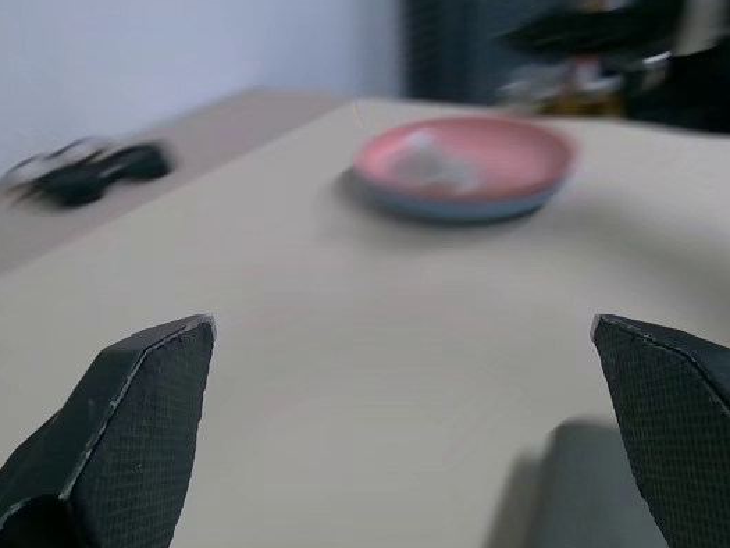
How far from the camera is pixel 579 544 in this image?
18.4cm

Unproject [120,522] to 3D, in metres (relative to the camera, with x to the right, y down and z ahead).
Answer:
(-0.028, 0.029, 0.062)

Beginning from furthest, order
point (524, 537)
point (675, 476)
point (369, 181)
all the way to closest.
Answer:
point (369, 181)
point (524, 537)
point (675, 476)

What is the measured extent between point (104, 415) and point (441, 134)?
56.1 cm

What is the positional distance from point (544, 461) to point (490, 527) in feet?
0.114

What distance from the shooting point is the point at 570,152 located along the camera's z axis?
480 millimetres

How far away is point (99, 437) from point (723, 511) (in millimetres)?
74

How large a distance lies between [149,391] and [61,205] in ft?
1.853

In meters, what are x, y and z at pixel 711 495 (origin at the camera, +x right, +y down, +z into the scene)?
(0.043, 0.028, 0.068)

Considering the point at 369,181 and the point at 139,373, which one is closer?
the point at 139,373

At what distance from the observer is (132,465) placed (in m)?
0.066

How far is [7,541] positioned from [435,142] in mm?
565

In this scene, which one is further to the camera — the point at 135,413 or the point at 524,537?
the point at 524,537

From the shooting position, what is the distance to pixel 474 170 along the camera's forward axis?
0.531m

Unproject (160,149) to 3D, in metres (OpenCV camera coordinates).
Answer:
(-0.233, -0.142, 0.622)

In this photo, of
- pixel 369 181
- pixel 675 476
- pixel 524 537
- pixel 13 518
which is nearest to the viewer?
pixel 13 518

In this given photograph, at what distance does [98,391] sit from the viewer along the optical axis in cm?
6.6

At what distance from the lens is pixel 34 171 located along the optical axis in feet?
2.090

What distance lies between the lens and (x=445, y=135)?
0.586 m

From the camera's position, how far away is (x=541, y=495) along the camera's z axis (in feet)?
0.676

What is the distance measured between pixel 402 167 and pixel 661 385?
0.468 metres

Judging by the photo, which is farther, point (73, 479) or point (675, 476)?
point (675, 476)

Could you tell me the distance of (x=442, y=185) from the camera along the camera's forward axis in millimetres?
495
